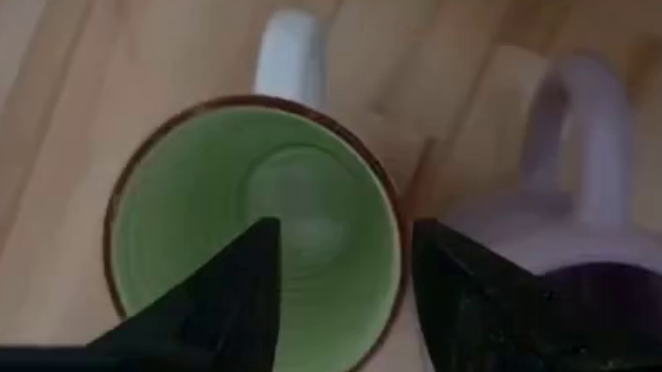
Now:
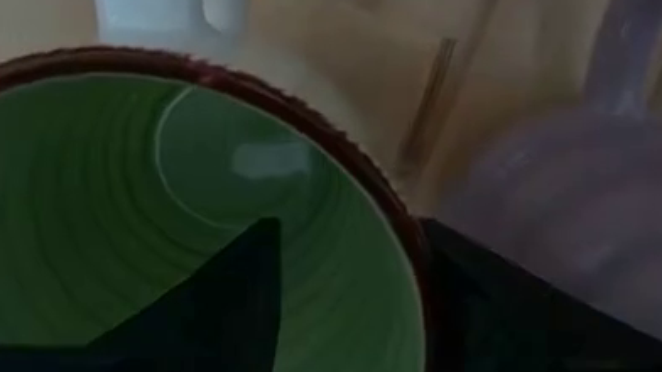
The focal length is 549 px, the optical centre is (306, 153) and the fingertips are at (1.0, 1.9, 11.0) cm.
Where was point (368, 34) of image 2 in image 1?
[379, 129]
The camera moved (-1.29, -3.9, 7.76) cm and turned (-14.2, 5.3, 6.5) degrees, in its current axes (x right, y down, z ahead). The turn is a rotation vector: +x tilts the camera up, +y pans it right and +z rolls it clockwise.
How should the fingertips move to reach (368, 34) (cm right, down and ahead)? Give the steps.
Match in image 1: (379, 129)
Lens distortion: small
Corrected for the turn = (379, 129) rotated by (14.2, -5.3, -6.5) degrees = (319, -16)
Parallax in y = -16 - 34 = -50 px
Pixels from centre = -16 - 153 = -169 px
Depth = (focal length * move down - pixels from centre * move ahead) / parallax = (549 * (-3.9) - (-169) * 7.76) / (-50) = (-2141.1 - (-1311.44)) / (-50) = -829.66 / (-50) = 16.6 cm
Right of the camera = (x - centre x) * depth / focal length = (368 - 306) * 16.6 / 549 = 1.9 cm
Down from the camera = (y - centre y) * depth / focal length = (34 - 153) * 16.6 / 549 = -3.6 cm
From the fingertips = (right, down, depth) - fingertips = (1.9, -3.6, 16.6) - (1.0, 1.9, 11.0) = (0.9, -5.5, 5.6) cm
Between the fingers? no
